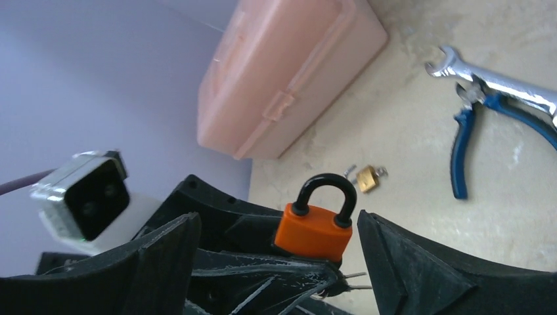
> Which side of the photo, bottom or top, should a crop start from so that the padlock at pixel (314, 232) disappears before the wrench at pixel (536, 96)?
bottom
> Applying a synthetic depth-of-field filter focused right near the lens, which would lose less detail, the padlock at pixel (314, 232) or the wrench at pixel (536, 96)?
the padlock
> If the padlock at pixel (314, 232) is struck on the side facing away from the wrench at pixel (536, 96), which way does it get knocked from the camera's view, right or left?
right
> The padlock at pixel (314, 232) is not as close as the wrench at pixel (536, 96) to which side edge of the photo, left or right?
right
